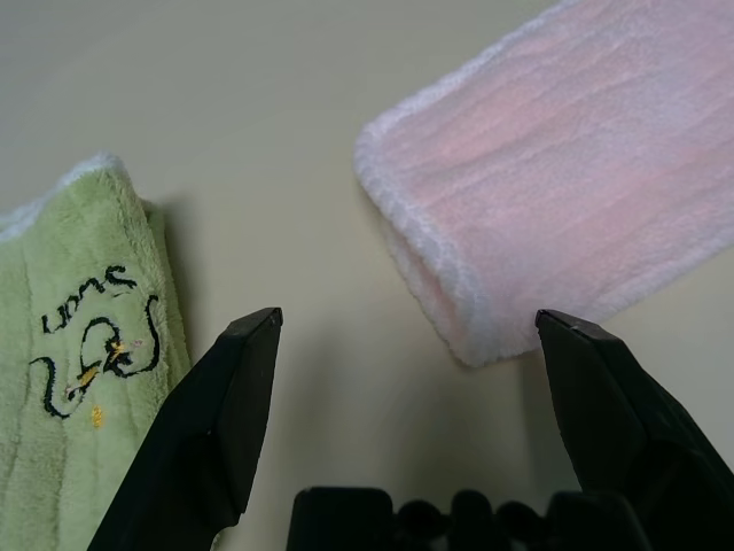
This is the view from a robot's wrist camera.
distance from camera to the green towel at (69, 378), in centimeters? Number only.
15.3
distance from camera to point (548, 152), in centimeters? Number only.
15.6
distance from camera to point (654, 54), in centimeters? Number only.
17.9
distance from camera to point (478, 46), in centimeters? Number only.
22.1
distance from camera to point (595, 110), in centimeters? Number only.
16.7
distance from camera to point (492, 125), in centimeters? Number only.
17.5
